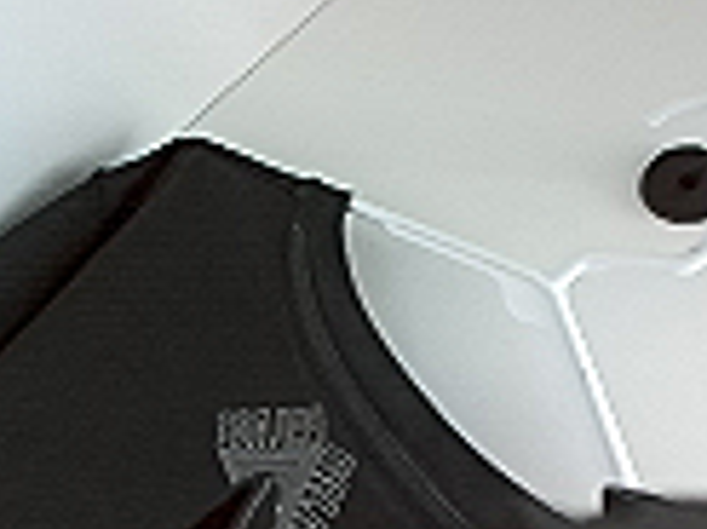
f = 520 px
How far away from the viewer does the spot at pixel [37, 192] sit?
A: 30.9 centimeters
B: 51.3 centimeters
A: 30.9 centimeters
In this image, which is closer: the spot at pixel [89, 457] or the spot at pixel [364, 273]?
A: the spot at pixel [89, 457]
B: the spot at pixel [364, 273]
A: the spot at pixel [89, 457]
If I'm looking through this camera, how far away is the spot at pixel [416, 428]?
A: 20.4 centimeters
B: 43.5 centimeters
A: 20.4 centimeters
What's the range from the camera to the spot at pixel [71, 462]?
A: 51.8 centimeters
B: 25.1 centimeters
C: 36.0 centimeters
B: 25.1 centimeters
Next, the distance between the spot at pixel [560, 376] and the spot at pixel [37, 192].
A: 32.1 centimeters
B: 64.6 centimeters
A: 32.1 centimeters
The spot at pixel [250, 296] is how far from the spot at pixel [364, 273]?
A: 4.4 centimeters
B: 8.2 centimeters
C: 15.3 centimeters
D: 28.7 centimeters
B: 8.2 centimeters
